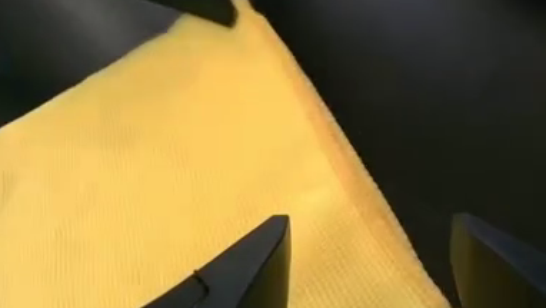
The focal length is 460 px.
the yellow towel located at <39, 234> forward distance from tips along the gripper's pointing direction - 2.8 in
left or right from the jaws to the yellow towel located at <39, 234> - left
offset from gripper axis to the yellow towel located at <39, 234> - 5.2 in to the left / 1.6 in down
